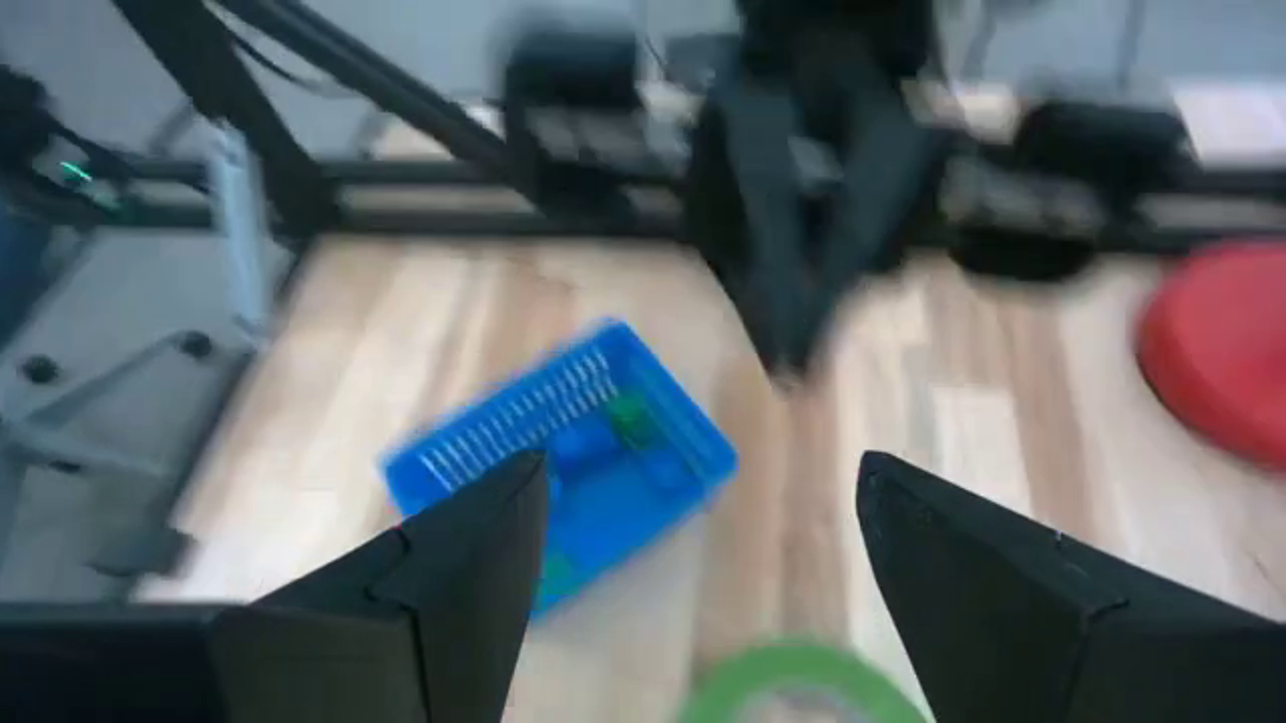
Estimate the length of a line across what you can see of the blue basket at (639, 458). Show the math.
True span ≈ 11.3 cm
Edge pixels: (504, 388), (622, 561)
Span in the image = √((622 − 504)² + (561 − 388)²) = 209 px
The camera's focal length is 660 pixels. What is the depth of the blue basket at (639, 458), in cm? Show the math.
Depth = focal length × true span / span in the image = 660 × 11.3 / 209 = 35.7 cm
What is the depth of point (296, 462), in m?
0.41
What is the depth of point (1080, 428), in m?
0.37
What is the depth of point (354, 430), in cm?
41.9
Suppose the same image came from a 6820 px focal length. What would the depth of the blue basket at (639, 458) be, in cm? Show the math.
Depth = focal length × true span / span in the image = 6820 × 11.3 / 209 = 368.7 cm
